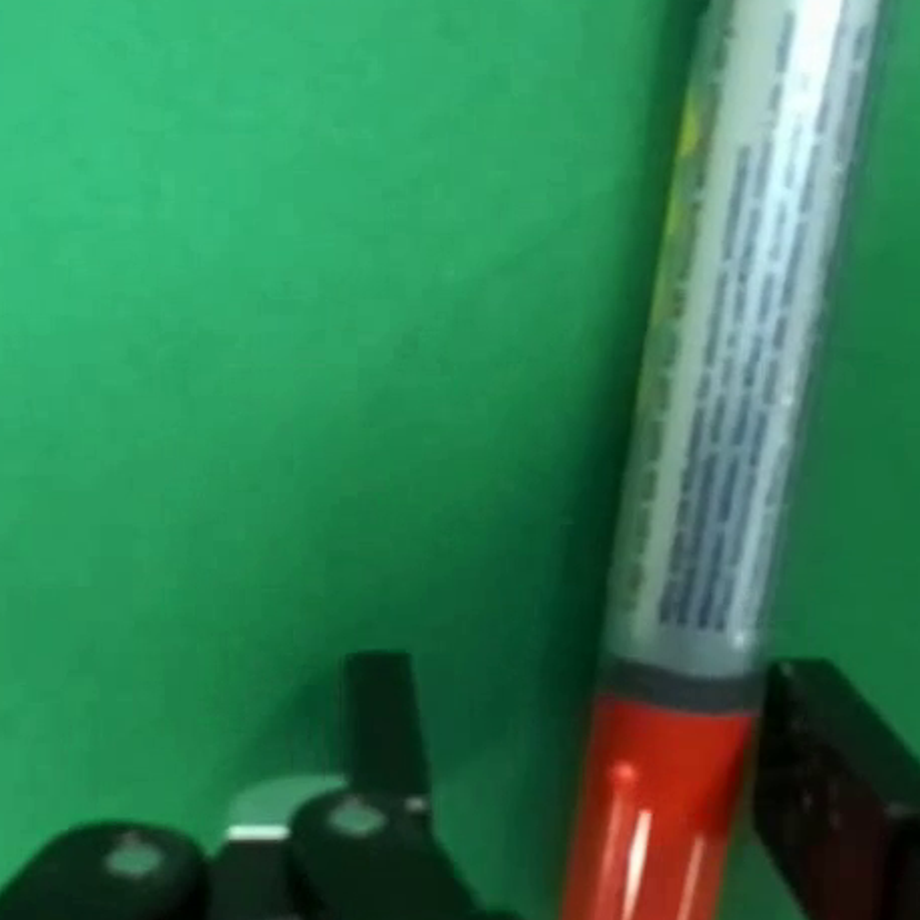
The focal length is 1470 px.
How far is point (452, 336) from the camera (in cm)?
16.4
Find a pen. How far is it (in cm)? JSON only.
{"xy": [748, 334], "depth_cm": 15.0}
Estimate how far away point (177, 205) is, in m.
0.160
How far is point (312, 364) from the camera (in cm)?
16.5
